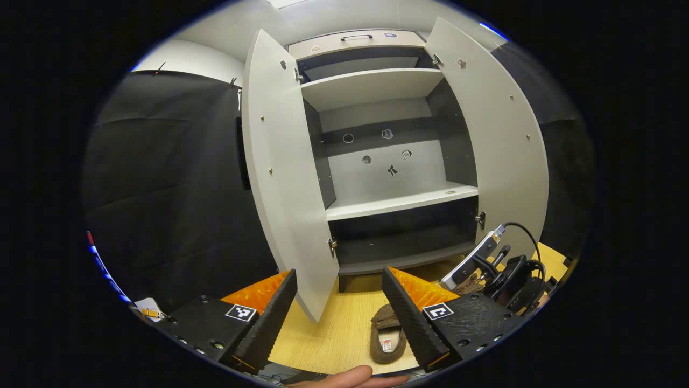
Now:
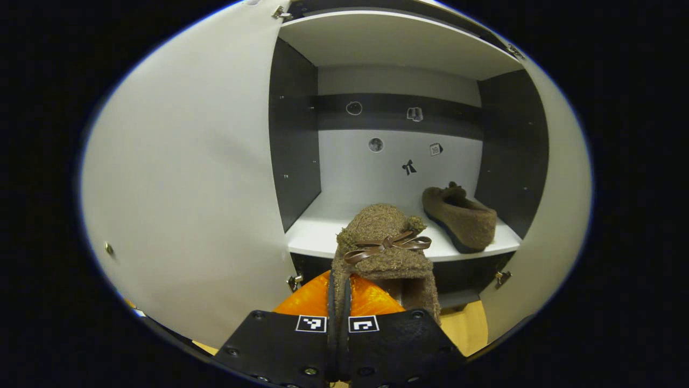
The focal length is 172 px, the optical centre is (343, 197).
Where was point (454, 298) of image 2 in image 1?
[457, 250]
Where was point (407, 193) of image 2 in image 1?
[395, 187]
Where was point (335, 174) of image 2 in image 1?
[344, 184]
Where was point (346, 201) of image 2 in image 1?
[355, 201]
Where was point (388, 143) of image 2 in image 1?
[374, 157]
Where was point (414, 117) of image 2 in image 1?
[387, 136]
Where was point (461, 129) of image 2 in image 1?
[421, 136]
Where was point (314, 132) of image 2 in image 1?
[325, 158]
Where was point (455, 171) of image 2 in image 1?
[424, 165]
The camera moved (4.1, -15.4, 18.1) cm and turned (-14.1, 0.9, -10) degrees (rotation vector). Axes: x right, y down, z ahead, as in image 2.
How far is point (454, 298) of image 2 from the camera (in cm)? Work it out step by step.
Same point in image 1: (457, 250)
Lens distortion: too large to triangulate
Depth by eye ≈ 29.0 cm
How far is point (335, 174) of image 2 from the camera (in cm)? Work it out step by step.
Same point in image 1: (344, 184)
Lens distortion: small
With the camera's turn undone = (344, 184) rotated by (14.1, -0.9, 10) degrees = (347, 140)
Parallax in y = 140 - 174 = -34 px
Pixels from centre = 140 - 197 = -57 px
Depth = (focal length × move down - pixels from centre × move ahead) / parallax = (172 × (-15.4) - (-57) × 18.1) / (-34) = (-2648.8 - (-1031.7)) / (-34) = -1617.1 / (-34) = 47.6 cm
